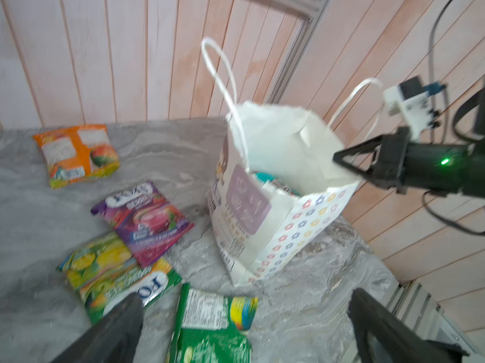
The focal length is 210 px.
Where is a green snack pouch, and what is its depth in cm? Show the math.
Pixel: (213, 323)
Edge pixels: (175, 322), (246, 337)
Apparent size = √((246 - 175)² + (337 - 322)²) = 73 px
Real size ≈ 11.3 cm
Distance = focal length × real size / apparent size = 210 × 11.3 / 73 = 32.5 cm
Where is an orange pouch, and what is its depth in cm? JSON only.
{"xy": [79, 154], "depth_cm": 42.3}
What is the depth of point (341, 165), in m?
0.332
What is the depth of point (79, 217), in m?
0.388
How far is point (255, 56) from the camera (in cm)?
66.7
